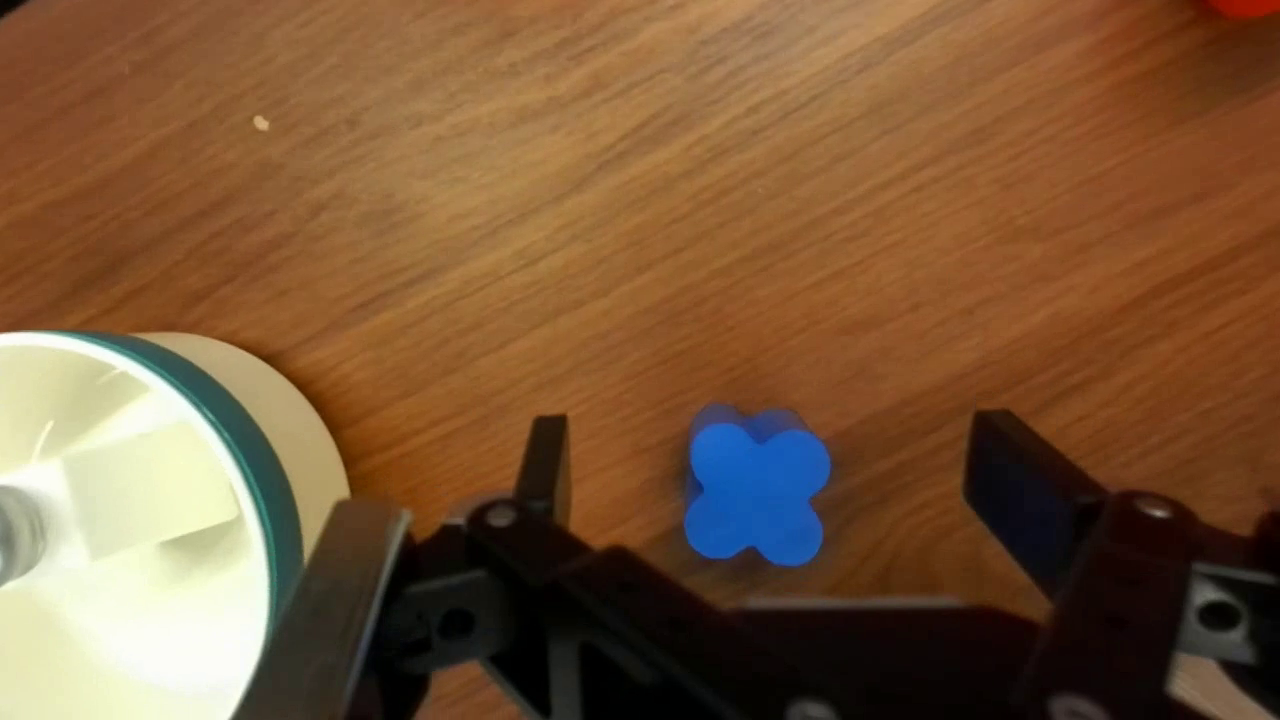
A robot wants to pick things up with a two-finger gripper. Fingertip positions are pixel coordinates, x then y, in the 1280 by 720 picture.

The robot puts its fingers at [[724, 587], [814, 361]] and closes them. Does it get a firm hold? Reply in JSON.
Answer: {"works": true}

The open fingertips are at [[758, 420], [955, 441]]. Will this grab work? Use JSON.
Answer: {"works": false, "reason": "finger_hits_object"}

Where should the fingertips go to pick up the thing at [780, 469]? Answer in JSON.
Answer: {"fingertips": [[655, 458], [846, 482]]}

